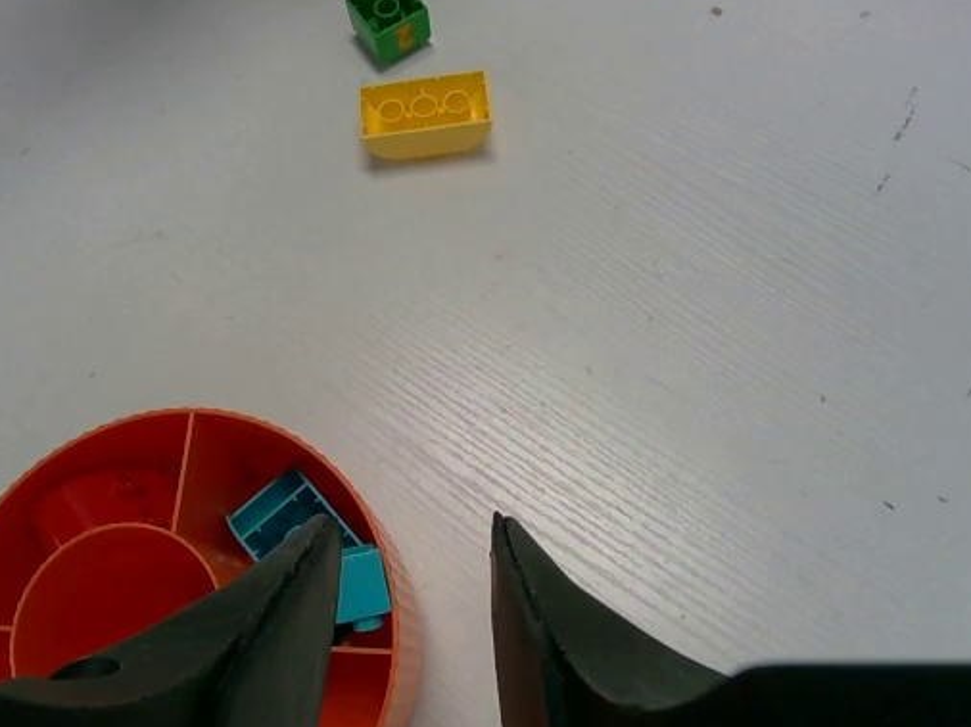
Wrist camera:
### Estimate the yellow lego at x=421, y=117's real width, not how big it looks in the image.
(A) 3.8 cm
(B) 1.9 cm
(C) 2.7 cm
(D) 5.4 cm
A

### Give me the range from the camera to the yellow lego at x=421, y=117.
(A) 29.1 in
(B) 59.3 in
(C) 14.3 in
C

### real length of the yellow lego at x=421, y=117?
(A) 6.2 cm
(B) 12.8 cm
A

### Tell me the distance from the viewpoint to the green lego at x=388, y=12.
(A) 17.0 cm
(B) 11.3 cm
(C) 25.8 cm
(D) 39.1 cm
D

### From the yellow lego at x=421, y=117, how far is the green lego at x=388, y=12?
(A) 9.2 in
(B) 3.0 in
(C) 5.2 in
B

